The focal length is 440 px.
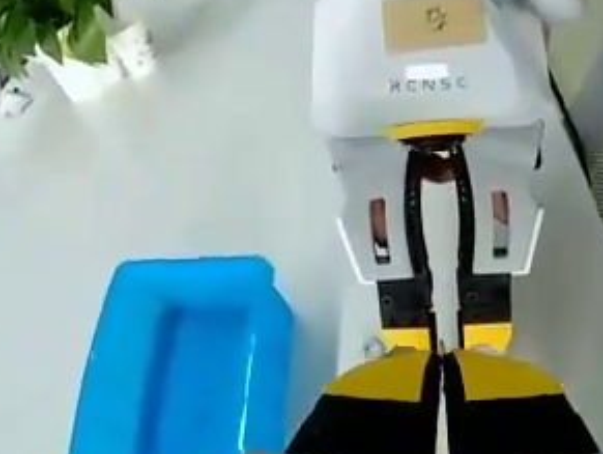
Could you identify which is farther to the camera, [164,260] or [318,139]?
[318,139]

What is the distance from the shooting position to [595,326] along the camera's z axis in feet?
0.66

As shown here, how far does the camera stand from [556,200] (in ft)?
0.84

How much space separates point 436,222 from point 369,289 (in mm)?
65

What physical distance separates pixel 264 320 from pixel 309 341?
0.137ft

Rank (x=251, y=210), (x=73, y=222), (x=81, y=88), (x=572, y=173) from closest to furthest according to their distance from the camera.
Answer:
(x=572, y=173) < (x=251, y=210) < (x=73, y=222) < (x=81, y=88)

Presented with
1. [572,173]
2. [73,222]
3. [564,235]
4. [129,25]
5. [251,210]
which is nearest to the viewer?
[564,235]

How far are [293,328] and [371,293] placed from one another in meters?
0.06

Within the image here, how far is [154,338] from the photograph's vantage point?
296mm

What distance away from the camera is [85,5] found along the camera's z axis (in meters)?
0.47

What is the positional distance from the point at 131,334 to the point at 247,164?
0.597ft

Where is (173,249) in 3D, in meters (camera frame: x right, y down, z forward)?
(-0.108, 0.021, 0.354)

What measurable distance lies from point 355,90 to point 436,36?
1.16 inches

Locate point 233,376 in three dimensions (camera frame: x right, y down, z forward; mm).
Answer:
(-47, 93, 264)

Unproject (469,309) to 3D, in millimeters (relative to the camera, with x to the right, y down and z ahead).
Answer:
(65, 35, 165)

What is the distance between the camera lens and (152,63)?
1.974ft

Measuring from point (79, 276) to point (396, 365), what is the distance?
0.36 meters

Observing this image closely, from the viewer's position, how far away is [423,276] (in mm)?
171

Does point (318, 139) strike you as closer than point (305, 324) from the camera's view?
No

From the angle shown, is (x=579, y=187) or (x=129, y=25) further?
(x=129, y=25)

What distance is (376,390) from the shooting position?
0.09 metres

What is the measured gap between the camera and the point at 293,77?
1.500 feet

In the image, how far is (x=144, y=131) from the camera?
0.49 metres
